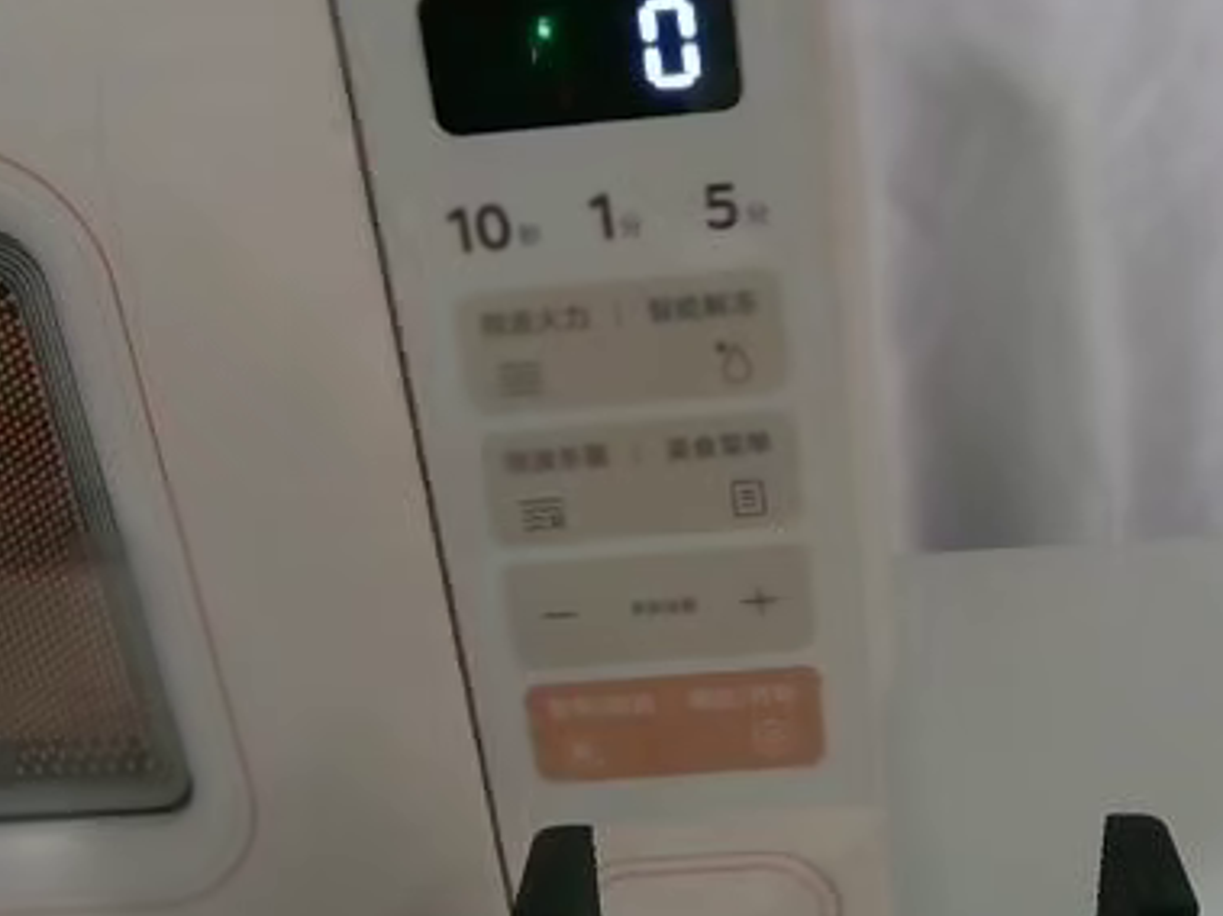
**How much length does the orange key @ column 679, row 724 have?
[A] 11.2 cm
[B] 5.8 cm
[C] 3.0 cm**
B

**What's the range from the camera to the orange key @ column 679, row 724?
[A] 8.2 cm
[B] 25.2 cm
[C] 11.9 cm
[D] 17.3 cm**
B

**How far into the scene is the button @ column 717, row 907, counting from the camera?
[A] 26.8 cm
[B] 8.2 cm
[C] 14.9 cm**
A

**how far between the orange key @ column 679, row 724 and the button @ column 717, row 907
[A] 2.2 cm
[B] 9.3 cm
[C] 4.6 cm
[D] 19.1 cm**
C

